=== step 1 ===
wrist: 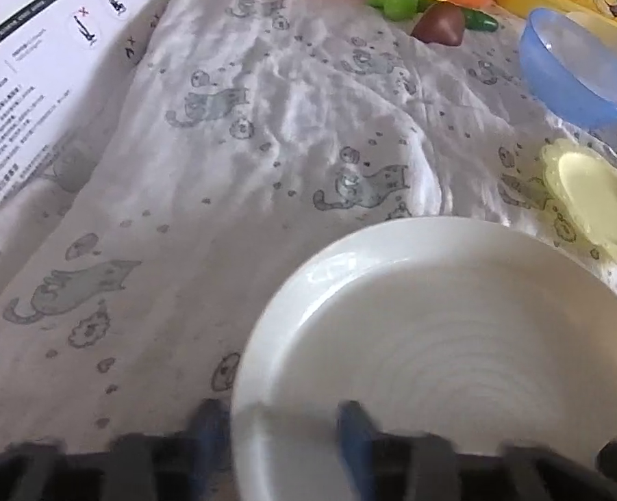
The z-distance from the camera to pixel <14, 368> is 174 millimeters.
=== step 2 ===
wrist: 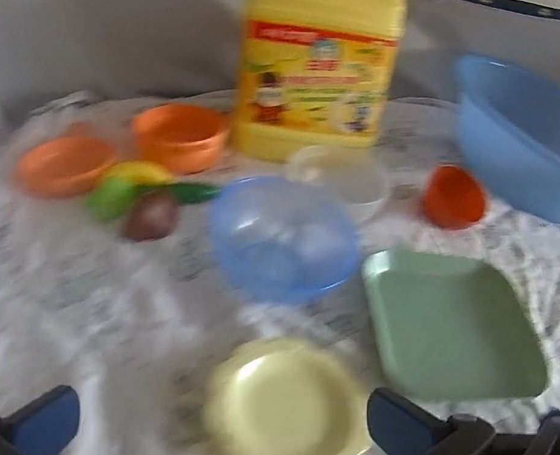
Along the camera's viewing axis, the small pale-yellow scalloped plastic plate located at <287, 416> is 247 millimeters out.
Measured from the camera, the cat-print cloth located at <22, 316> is 278 millimeters away.
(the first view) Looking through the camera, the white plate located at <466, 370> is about 192 millimeters away.
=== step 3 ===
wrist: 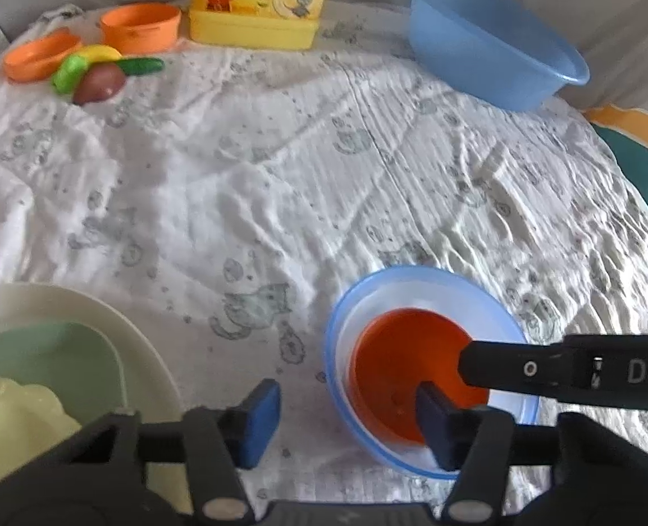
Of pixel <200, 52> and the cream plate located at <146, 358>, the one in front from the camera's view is the cream plate located at <146, 358>.
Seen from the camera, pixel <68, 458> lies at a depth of 70 millimeters.
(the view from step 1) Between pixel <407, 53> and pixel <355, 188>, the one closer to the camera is pixel <355, 188>.
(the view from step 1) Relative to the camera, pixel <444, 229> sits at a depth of 221 millimeters.
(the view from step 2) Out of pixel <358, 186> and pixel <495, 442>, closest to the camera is pixel <495, 442>.
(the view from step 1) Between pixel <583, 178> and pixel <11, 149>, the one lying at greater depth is pixel <583, 178>.
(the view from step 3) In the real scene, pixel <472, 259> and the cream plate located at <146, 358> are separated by 219 millimeters, point to point.
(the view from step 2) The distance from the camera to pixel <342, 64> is 412 millimeters.
